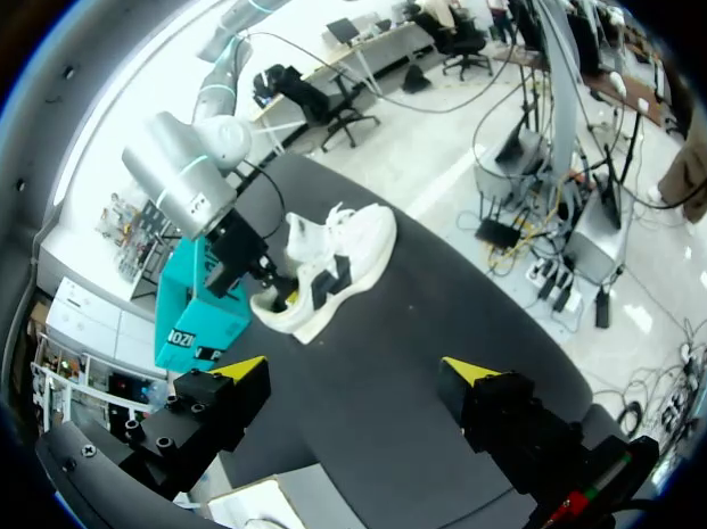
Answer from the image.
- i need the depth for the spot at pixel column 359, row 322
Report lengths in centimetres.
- ~38.6 centimetres
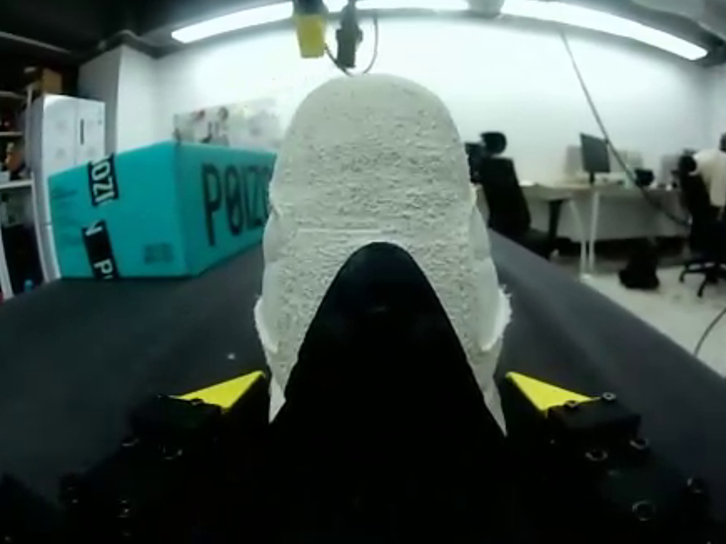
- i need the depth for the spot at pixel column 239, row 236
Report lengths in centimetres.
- ~49.6 centimetres
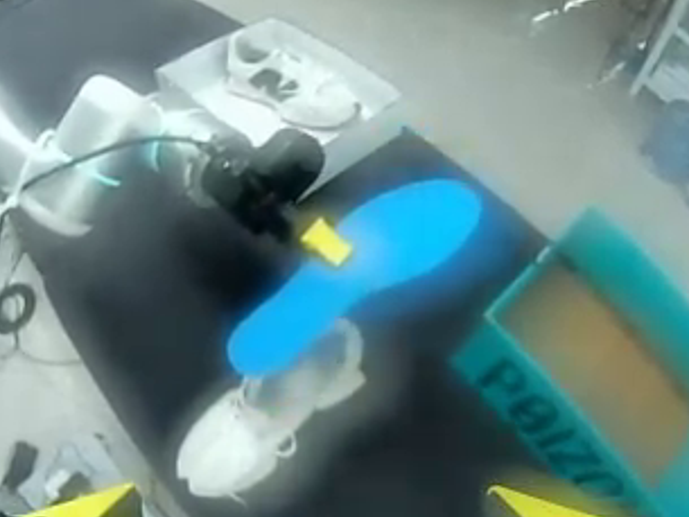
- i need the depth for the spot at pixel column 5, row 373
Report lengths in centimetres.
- ~130.0 centimetres
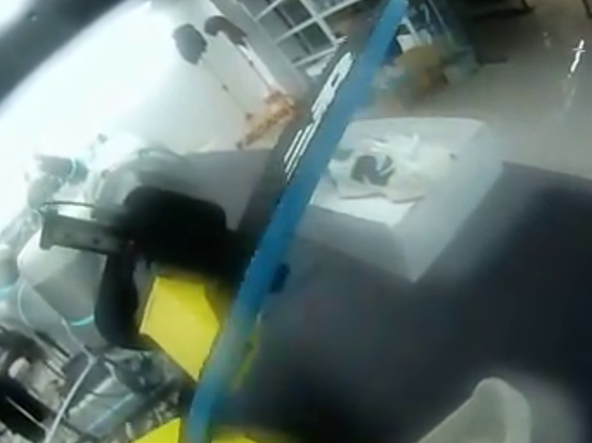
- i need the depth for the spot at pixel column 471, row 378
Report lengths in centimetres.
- ~33.6 centimetres
